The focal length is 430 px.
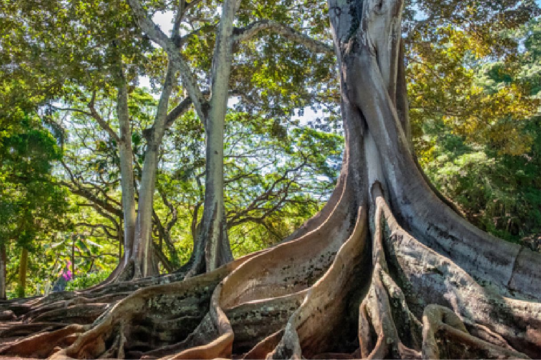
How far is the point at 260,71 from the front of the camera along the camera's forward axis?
10.0 metres

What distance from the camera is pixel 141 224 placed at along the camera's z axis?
27.5 feet

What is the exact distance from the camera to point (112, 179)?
42.5 ft

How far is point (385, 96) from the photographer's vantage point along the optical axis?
4512mm

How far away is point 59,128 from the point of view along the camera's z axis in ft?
33.3

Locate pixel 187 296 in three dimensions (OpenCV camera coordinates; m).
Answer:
(-0.74, 1.04, 3.85)

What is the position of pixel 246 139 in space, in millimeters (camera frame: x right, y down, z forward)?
(-727, -1229, 13266)

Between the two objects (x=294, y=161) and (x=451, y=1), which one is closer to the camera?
(x=451, y=1)

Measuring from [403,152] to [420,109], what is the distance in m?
6.56

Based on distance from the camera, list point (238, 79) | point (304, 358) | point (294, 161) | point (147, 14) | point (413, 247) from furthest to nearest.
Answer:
1. point (294, 161)
2. point (238, 79)
3. point (147, 14)
4. point (413, 247)
5. point (304, 358)

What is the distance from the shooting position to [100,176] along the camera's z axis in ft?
41.7

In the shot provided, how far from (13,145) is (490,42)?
10.3 metres

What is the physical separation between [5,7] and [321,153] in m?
8.24

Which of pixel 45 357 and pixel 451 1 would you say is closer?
pixel 45 357

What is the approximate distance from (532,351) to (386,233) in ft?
4.68

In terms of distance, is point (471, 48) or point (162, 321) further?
point (471, 48)

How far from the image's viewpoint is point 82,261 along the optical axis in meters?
22.4

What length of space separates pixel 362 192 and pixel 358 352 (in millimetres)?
1742

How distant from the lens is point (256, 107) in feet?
35.0

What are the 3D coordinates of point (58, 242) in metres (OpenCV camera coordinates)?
(-7.48, 2.21, 15.33)

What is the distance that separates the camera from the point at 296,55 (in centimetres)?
931

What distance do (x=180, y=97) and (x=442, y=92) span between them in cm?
712

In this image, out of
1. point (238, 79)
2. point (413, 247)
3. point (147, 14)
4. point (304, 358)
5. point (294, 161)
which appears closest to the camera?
point (304, 358)
